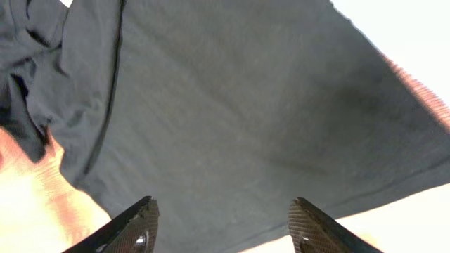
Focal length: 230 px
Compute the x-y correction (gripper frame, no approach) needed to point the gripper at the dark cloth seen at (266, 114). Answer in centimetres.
Move 4.7 centimetres to the right and 2.3 centimetres down.

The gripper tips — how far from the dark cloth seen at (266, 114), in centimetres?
Around 17.1 centimetres, I'd say.

